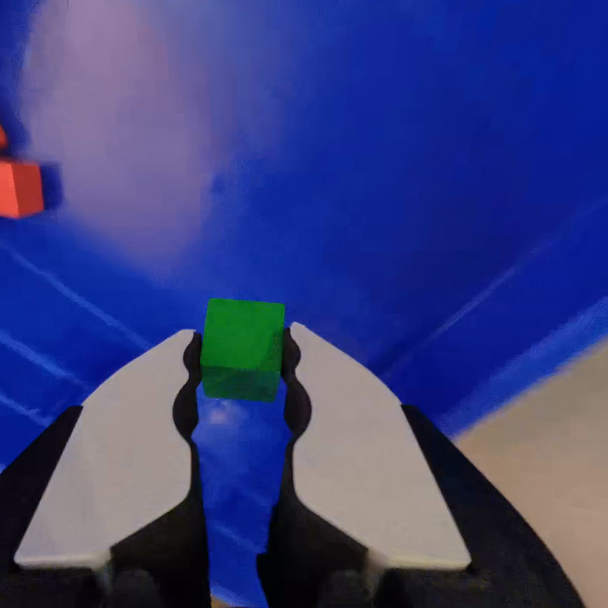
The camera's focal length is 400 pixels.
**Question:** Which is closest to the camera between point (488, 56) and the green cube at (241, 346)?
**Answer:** The closer one is the green cube at (241, 346).

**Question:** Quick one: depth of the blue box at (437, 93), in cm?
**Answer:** Somewhere near 17.7cm.

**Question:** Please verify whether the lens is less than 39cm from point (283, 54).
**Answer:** yes

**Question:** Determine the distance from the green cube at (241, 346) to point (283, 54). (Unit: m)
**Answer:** Around 0.116m, point to point.

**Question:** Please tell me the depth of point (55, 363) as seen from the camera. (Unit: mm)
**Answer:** I'd estimate 167mm.

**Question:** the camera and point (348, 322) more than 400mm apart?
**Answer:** no

